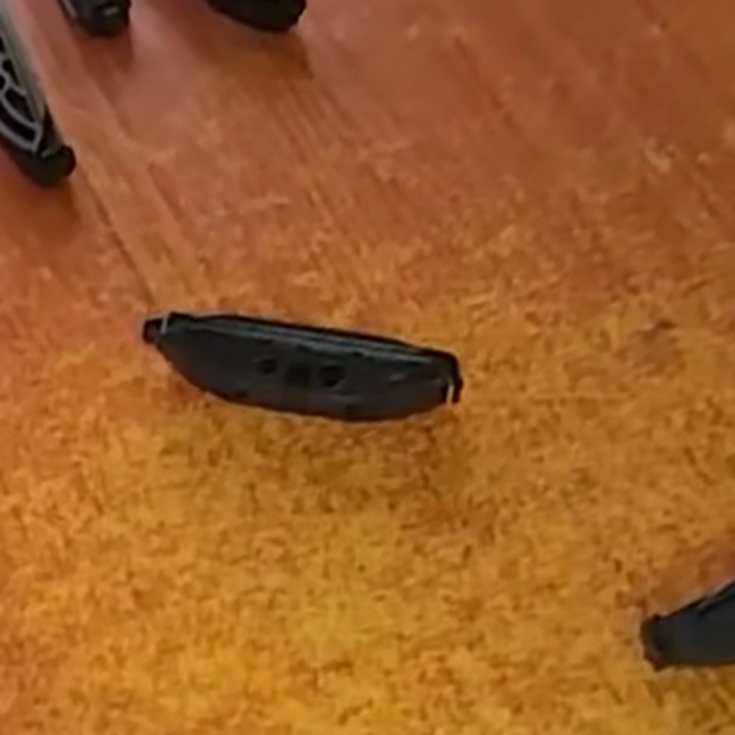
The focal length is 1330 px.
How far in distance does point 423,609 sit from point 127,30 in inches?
8.02

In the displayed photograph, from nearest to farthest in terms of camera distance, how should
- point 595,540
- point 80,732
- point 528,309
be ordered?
point 80,732
point 595,540
point 528,309

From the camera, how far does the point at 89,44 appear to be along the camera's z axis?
0.415 meters

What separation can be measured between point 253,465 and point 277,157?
0.326 ft

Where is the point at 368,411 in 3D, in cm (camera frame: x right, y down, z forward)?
(0.0, 1.2, 34.6)

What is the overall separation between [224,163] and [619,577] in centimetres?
16.3

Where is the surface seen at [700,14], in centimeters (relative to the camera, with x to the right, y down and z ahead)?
(10.0, -10.6, 42.8)

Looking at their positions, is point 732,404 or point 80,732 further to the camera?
point 732,404

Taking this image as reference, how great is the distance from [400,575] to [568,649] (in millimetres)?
44

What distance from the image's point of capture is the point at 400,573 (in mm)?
331

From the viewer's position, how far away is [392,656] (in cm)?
31.8

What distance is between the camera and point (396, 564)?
0.333 metres

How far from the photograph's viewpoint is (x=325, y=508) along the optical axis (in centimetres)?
33.9

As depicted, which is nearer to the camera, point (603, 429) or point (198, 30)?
point (603, 429)

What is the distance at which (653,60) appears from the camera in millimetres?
419

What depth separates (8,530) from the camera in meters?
0.331

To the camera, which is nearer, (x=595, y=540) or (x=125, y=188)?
(x=595, y=540)

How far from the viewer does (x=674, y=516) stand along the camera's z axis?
0.342 m

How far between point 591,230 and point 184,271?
0.115 meters

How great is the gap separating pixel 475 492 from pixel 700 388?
67 millimetres

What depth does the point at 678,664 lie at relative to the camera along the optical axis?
12.63 inches

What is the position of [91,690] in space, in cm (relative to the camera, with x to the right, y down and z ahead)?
(-6.6, 7.8, 31.0)

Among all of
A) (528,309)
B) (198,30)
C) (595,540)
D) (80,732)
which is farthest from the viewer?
(198,30)
